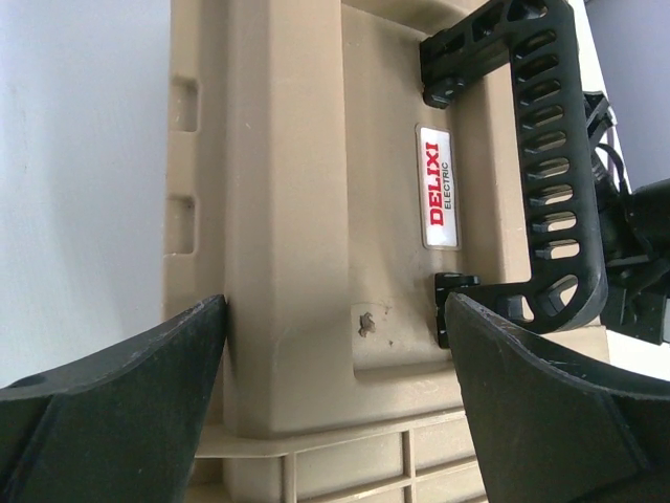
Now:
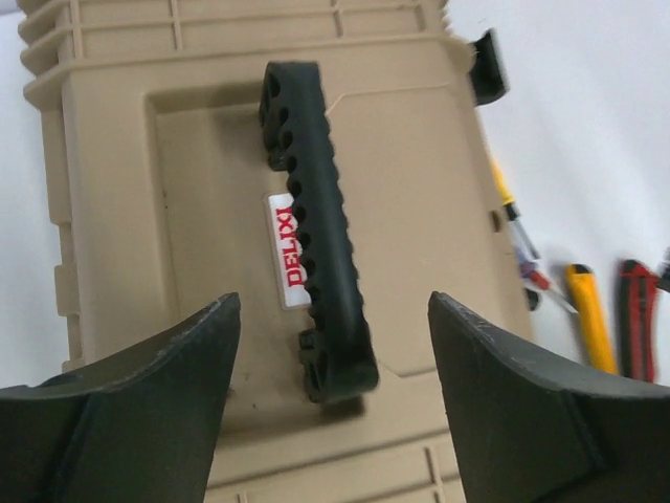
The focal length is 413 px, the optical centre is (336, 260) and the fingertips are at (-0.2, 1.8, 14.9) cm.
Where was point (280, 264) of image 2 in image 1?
[425, 200]
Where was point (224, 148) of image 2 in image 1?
[385, 63]
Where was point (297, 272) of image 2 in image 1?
[439, 212]
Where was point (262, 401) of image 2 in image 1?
[398, 339]
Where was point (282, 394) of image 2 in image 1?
[415, 334]
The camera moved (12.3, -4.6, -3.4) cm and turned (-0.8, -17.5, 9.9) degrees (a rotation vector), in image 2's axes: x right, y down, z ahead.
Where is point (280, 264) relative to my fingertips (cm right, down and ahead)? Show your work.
Match in image 1: (425, 200)
Lens distortion: small
Corrected for the turn = (425, 200) rotated by (0.8, 17.5, -9.9) degrees = (556, 158)
Shift in x = 556 - 280 = 276 px
Pixels from centre = 556 - 336 = 220 px
Depth = (focal length * move right - pixels from centre * move ahead) / shift = (413 * 12.3 - 220 * (-3.4)) / 276 = (5079.9 - (-748)) / 276 = 5827.9 / 276 = 21.1 cm
Right of the camera = (x - centre x) * depth / focal length = (280 - 336) * 21.1 / 413 = -2.9 cm
Down from the camera = (y - centre y) * depth / focal length = (264 - 260) * 21.1 / 413 = 0.2 cm
Offset = (right, down, depth) - fingertips = (-2.9, 0.2, 21.1) - (-0.2, 1.8, 14.9) = (-2.7, -1.6, 6.2) cm
Would closing now pinch that exact spot? no
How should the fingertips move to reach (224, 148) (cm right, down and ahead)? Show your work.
Match in image 1: (385, 63)
Lens distortion: small
Corrected for the turn = (385, 63) rotated by (0.8, 17.5, -9.9) degrees = (482, 23)
Shift in x = 482 - 224 = 258 px
Pixels from centre = 482 - 336 = 146 px
Depth = (focal length * move right - pixels from centre * move ahead) / shift = (413 * 12.3 - 146 * (-3.4)) / 258 = (5079.9 - (-496.4)) / 258 = 5576.3 / 258 = 21.6 cm
Right of the camera = (x - centre x) * depth / focal length = (224 - 336) * 21.6 / 413 = -5.9 cm
Down from the camera = (y - centre y) * depth / focal length = (148 - 260) * 21.6 / 413 = -5.9 cm
Offset = (right, down, depth) - fingertips = (-5.9, -5.9, 21.6) - (-0.2, 1.8, 14.9) = (-5.7, -7.7, 6.7) cm
Would closing now pinch that exact spot? no
